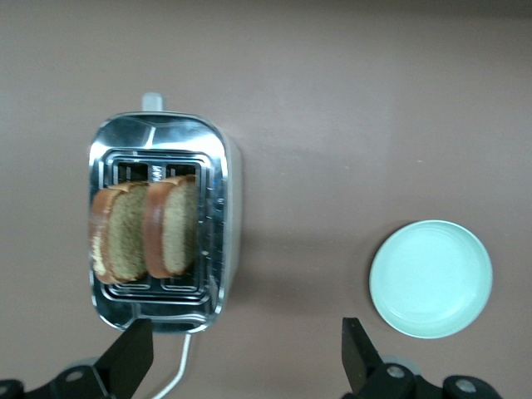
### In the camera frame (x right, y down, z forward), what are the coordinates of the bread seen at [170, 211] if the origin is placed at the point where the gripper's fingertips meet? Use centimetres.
-8.8, -5.4, 15.9

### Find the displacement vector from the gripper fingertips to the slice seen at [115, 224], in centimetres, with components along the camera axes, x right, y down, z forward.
-14.3, -4.1, 15.5

